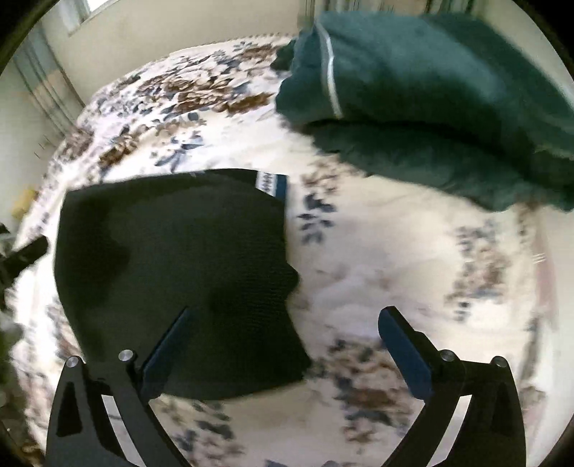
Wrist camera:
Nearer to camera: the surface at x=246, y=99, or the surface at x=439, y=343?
the surface at x=439, y=343

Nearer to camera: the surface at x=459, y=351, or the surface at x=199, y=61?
the surface at x=459, y=351

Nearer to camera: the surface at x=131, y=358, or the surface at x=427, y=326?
the surface at x=131, y=358

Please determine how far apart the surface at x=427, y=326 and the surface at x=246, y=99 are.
0.628 meters

